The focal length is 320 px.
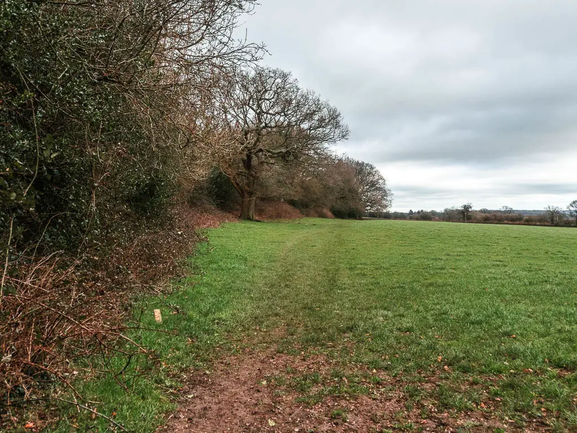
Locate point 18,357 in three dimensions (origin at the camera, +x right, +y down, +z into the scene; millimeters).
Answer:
(-2503, 1305, 3014)

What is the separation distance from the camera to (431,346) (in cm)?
534

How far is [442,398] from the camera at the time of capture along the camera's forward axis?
12.6 feet

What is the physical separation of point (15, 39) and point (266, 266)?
9322 mm

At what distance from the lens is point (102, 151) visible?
6176 millimetres

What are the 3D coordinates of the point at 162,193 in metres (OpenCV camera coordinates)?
(-4.54, -0.82, 11.70)

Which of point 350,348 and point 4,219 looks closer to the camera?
point 4,219

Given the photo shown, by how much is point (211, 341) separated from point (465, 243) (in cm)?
1903

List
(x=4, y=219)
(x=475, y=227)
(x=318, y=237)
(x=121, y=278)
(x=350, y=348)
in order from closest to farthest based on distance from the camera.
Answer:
1. (x=4, y=219)
2. (x=350, y=348)
3. (x=121, y=278)
4. (x=318, y=237)
5. (x=475, y=227)

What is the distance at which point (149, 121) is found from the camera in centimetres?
736

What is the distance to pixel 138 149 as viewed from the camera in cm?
852

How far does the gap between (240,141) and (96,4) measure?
30.3ft

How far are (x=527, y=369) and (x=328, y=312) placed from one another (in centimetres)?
372

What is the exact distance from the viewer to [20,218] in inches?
193

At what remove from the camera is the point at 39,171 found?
15.9ft

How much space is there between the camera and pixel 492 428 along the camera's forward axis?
10.8ft

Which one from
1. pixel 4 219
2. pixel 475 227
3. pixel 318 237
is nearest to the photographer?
pixel 4 219

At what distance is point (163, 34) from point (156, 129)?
215 centimetres

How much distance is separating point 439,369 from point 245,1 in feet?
24.3

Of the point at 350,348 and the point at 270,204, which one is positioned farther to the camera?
the point at 270,204

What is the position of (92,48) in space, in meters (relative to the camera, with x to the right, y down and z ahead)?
(-3.31, -2.84, 5.49)

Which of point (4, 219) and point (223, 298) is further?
point (223, 298)

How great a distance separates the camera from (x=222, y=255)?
1317 cm
